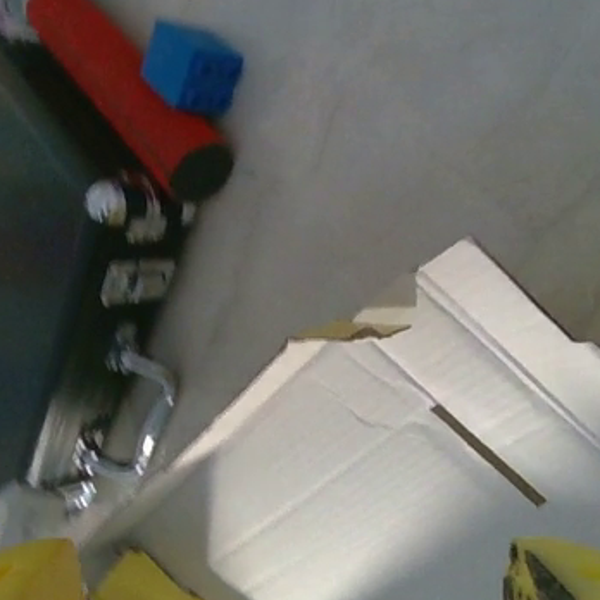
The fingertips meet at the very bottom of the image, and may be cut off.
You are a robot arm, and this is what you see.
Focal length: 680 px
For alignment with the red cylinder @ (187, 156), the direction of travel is left.
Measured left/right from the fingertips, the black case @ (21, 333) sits 16 centimeters to the left.
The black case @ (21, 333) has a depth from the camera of 42 centimeters.
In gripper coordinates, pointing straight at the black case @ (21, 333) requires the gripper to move down.
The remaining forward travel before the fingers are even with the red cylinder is 26 centimeters.
